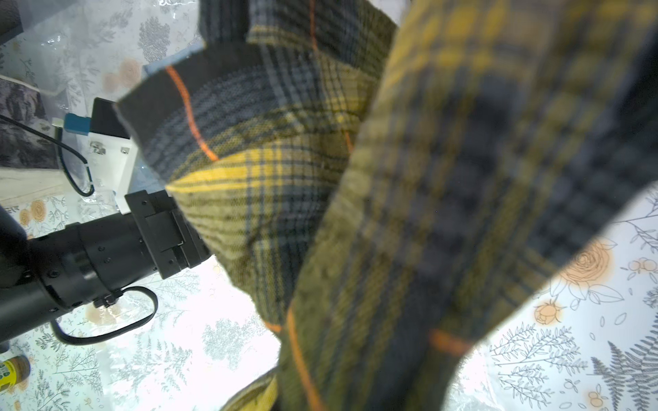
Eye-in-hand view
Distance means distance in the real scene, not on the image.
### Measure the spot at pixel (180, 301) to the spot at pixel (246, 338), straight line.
Approximately 11.6 cm.

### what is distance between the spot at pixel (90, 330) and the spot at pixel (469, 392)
Approximately 56.8 cm.

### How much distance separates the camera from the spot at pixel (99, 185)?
Approximately 36.7 cm.

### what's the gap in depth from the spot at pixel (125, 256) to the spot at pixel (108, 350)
Approximately 20.2 cm.

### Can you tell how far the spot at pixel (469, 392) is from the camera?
Approximately 23.9 cm.

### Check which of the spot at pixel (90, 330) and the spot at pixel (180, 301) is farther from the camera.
The spot at pixel (90, 330).

